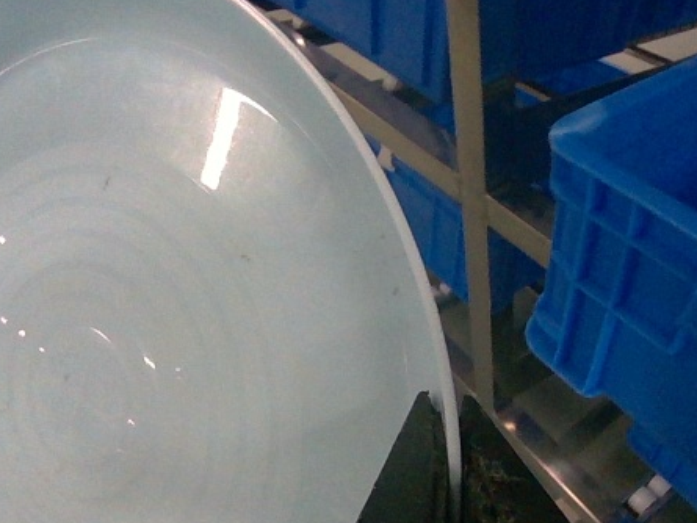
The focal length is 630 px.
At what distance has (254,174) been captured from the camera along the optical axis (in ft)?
0.38

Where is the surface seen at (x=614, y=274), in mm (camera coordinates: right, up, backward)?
(141, -7, -324)

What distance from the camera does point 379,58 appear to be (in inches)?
28.71

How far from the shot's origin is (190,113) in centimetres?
12.2

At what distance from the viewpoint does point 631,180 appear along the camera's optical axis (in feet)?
0.94

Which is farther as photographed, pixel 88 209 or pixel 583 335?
pixel 583 335

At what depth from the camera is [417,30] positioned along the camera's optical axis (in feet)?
2.12

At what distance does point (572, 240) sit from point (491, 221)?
0.25 meters

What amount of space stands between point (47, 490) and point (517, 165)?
1.693 feet

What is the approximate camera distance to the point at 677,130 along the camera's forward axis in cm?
38.1

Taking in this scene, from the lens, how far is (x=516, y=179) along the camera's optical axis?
0.58m

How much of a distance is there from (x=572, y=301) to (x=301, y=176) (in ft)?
0.93

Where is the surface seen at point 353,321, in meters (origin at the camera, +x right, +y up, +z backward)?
(0.001, -0.011, -0.108)

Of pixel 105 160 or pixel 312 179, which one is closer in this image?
pixel 312 179

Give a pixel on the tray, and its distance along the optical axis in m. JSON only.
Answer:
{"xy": [143, 323], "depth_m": 0.130}

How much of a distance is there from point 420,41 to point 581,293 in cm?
38.6

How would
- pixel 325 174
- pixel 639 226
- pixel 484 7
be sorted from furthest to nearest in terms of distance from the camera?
pixel 484 7, pixel 639 226, pixel 325 174

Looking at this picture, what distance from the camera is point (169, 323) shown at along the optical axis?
5.02 inches
